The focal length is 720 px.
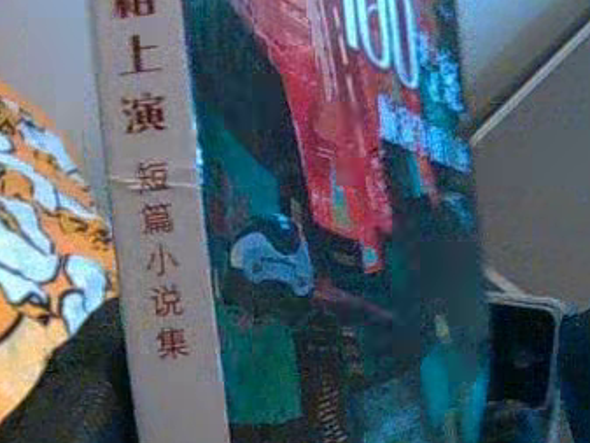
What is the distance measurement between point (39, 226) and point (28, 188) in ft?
0.30

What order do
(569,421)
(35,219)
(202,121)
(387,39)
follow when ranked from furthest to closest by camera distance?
(35,219) → (387,39) → (569,421) → (202,121)

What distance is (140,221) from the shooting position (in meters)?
0.07

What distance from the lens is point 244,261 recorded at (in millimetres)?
76

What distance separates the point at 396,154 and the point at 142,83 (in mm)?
78

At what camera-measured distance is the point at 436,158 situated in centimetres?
17.1

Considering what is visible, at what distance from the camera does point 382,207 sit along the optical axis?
0.417 ft

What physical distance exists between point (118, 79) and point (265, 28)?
2.8 cm

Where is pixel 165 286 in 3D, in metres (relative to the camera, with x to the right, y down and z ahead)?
(-0.012, 0.006, 0.068)

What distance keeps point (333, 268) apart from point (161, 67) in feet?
0.14

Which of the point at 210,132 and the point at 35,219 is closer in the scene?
the point at 210,132

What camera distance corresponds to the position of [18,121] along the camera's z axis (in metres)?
1.07

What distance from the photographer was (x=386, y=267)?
0.412 ft

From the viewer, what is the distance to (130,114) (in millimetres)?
70

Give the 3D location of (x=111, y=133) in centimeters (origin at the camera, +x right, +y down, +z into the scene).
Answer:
(-1.8, -0.8, 7.0)

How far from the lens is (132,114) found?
0.230ft

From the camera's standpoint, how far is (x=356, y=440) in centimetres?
10.0

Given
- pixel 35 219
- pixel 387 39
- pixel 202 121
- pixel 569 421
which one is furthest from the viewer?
pixel 35 219

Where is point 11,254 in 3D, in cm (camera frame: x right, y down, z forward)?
(-27.3, 3.4, 69.4)

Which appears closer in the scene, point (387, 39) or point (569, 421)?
point (569, 421)

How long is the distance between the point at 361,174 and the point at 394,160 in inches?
0.86
